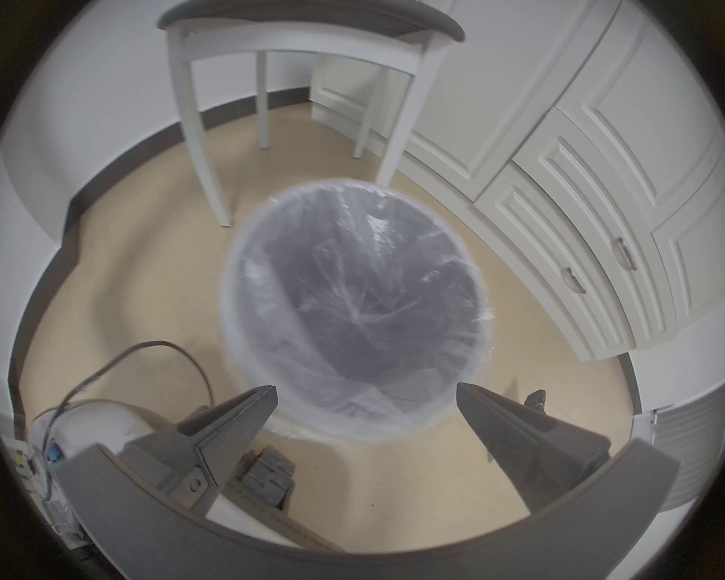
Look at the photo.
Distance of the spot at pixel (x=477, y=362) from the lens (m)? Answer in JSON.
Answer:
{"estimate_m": 0.146}
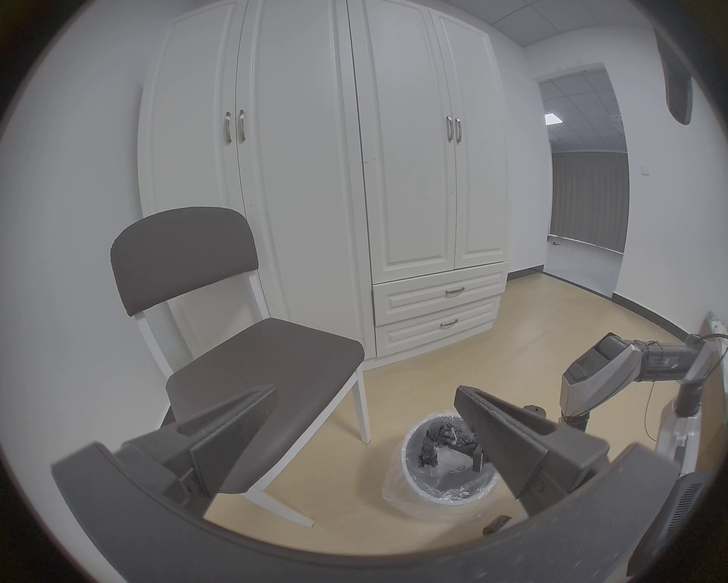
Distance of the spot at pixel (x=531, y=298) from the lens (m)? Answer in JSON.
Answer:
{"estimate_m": 1.397}
